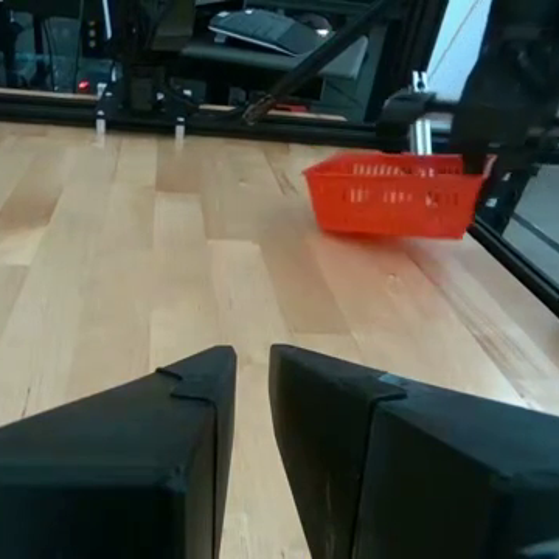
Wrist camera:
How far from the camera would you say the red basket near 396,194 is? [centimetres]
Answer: About 44.0 cm.
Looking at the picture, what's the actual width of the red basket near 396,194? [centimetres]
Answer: Around 8.0 cm across.
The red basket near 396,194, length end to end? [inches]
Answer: Probably 5.5 in.
